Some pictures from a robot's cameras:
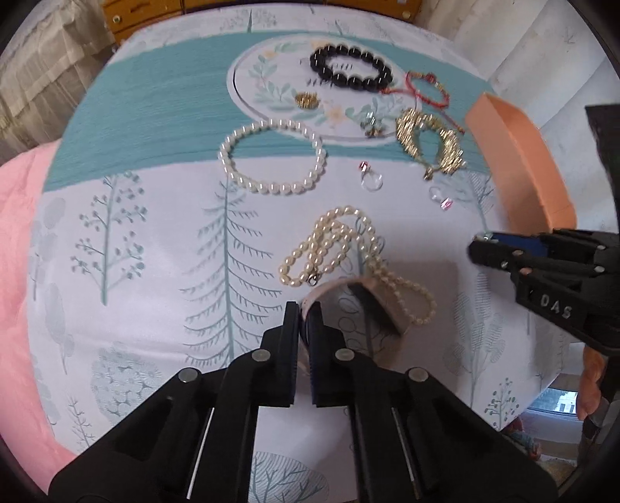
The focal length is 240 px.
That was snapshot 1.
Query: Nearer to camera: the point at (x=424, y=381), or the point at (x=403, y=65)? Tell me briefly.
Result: I'd say the point at (x=424, y=381).
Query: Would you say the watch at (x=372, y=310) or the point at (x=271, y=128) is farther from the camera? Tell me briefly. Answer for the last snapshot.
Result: The point at (x=271, y=128) lies farther out.
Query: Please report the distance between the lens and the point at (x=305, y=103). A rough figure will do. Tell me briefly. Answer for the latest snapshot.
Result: Maybe 182 millimeters.
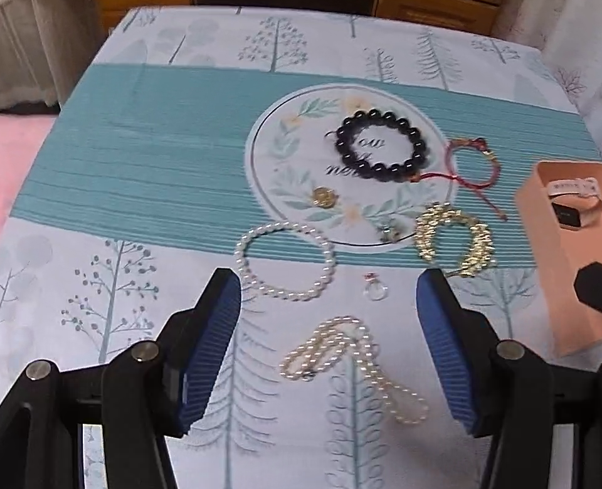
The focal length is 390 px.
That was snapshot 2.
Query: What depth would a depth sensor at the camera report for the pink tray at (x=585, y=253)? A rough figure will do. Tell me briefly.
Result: I'd say 314 millimeters.
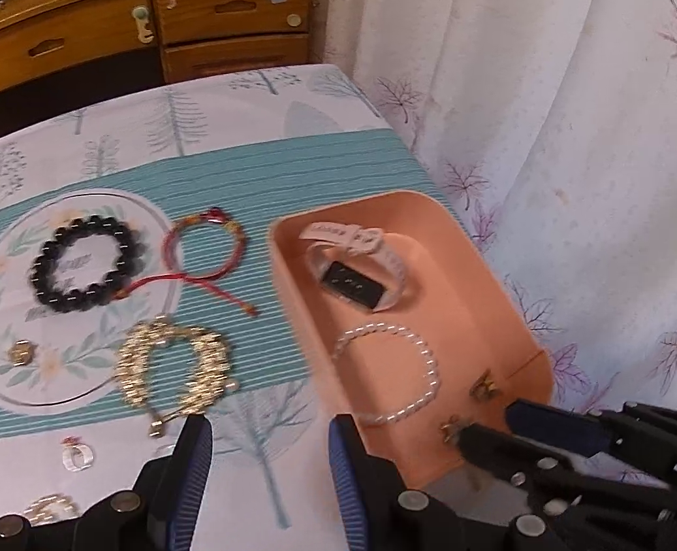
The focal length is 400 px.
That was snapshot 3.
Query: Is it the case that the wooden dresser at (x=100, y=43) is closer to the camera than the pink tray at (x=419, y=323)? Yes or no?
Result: no
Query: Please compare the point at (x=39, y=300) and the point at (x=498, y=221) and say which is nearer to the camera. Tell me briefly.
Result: The point at (x=39, y=300), by the look of it.
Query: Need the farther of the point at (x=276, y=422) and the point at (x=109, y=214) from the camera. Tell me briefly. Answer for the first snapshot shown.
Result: That's the point at (x=109, y=214).
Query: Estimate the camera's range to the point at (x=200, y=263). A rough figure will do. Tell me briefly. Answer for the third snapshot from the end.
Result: The depth is 142 millimeters.
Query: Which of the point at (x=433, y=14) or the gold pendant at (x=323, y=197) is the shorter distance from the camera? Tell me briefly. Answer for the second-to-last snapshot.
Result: Closer: the gold pendant at (x=323, y=197)
